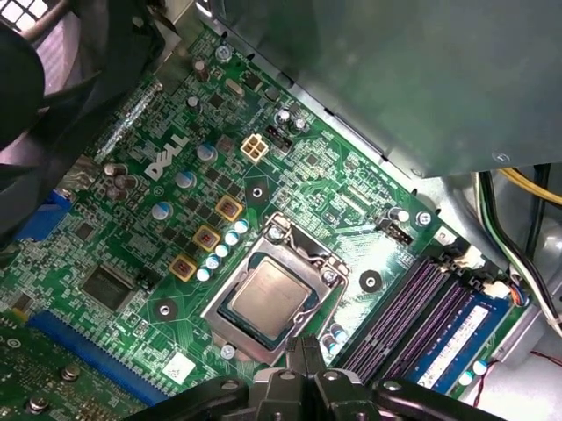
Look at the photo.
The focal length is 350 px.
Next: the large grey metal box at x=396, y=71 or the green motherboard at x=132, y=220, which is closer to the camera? Pretty sure it's the large grey metal box.
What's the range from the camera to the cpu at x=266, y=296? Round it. The camera is 17 cm from the cpu at x=266, y=296.
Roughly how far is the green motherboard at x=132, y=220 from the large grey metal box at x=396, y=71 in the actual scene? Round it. It comes to 14 cm.
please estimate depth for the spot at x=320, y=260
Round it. The spot at x=320, y=260 sits about 18 cm away.
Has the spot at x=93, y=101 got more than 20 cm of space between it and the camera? No.
